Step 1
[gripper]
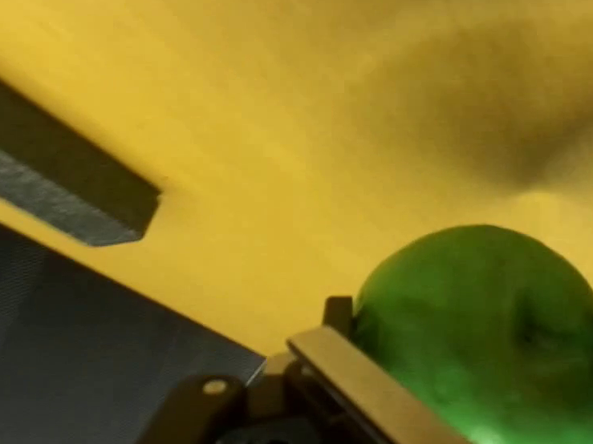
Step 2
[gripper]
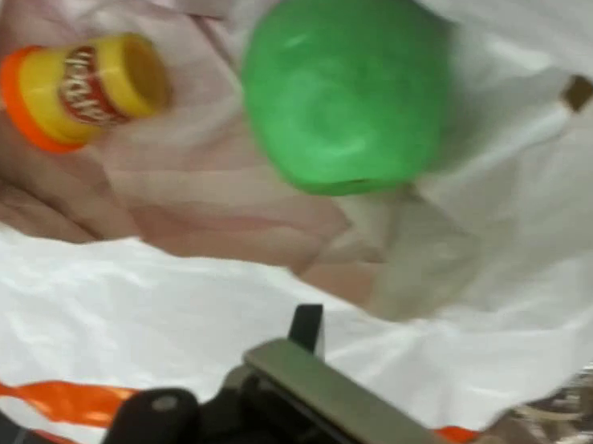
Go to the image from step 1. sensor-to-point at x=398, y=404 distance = 9.5 centimetres
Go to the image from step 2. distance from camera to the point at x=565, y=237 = 18.3 centimetres
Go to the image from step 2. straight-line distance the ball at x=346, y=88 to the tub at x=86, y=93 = 13.2 centimetres
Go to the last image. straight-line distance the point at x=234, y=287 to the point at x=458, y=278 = 8.8 centimetres
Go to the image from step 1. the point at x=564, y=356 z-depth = 13.6 centimetres
